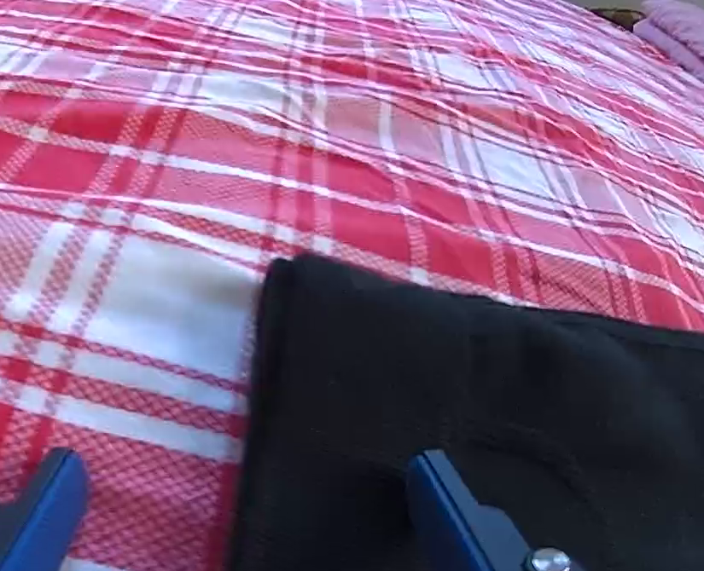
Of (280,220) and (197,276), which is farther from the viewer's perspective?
(280,220)

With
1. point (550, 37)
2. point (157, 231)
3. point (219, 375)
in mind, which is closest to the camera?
point (219, 375)

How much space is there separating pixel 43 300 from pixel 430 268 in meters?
0.14

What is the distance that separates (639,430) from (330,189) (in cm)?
15.3

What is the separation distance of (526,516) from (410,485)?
38 mm

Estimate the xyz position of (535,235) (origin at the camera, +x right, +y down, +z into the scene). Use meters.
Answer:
(0.093, -0.025, 0.251)

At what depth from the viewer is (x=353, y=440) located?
118mm

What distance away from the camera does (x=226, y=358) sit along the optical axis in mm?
141

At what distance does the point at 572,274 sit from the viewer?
0.23 metres

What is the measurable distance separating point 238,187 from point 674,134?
57.1 centimetres

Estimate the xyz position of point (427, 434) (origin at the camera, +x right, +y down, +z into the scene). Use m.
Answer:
(0.019, 0.036, 0.125)

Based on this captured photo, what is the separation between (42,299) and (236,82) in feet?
0.61

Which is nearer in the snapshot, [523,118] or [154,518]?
[154,518]

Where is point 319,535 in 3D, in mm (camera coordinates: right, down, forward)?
(-5, 53, 102)

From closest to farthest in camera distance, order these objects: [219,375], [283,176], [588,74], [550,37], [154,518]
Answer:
[154,518], [219,375], [283,176], [588,74], [550,37]

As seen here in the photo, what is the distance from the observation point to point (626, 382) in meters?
0.16

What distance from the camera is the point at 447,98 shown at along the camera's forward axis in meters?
0.35

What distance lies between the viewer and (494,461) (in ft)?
0.42

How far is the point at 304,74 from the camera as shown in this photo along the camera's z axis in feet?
1.01

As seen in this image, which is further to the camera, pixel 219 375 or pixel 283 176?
pixel 283 176

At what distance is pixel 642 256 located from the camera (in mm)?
268

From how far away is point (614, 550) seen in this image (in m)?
0.12

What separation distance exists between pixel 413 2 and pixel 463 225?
19.03 inches
